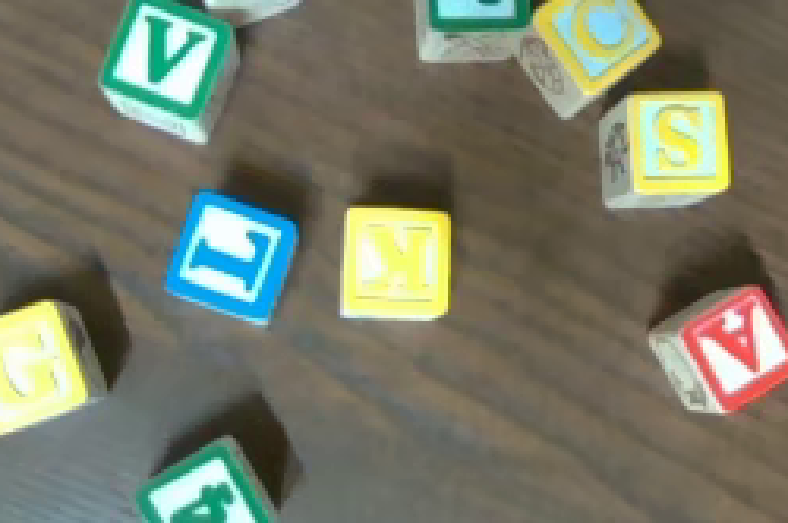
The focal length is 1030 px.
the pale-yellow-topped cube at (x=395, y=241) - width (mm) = 30
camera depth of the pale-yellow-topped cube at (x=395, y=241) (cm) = 29
